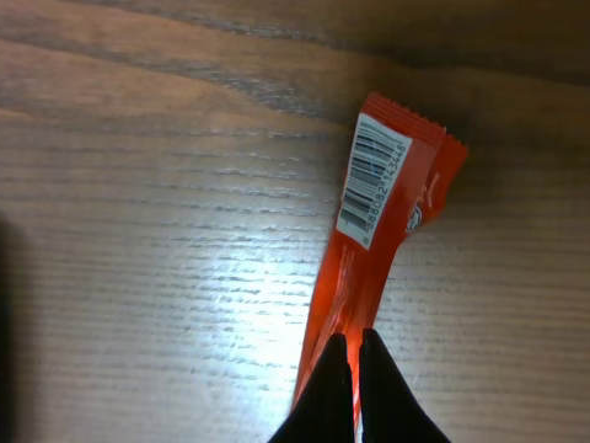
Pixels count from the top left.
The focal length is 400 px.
How must the barcode at pixel 381,145 translate in the camera frame (left/right, up/down, forward/back) to arrive where the thin red crinkly packet at pixel 409,155 is? Answer in mm.
Answer: right 8 / down 3 / back 1
If the fingers spread to 30 millimeters, is the barcode narrow enough for them? Answer yes or no.
Answer: Yes.
